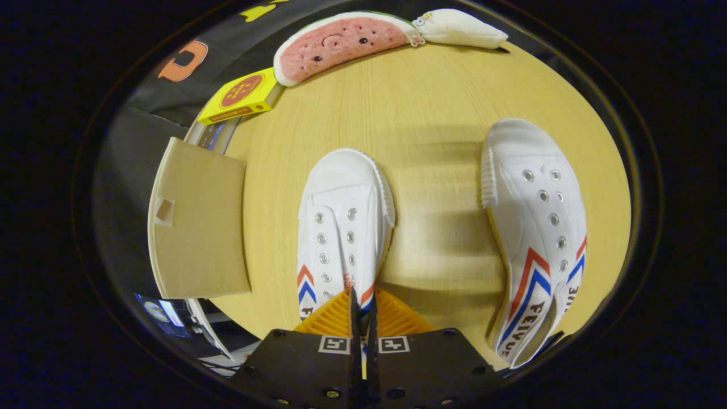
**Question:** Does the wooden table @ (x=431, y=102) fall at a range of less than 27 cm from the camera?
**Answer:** yes

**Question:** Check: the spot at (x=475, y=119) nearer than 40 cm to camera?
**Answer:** yes

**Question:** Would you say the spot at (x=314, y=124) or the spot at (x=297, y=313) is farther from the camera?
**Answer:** the spot at (x=314, y=124)

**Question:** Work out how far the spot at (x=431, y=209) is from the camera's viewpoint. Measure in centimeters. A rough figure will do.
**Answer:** 16 cm

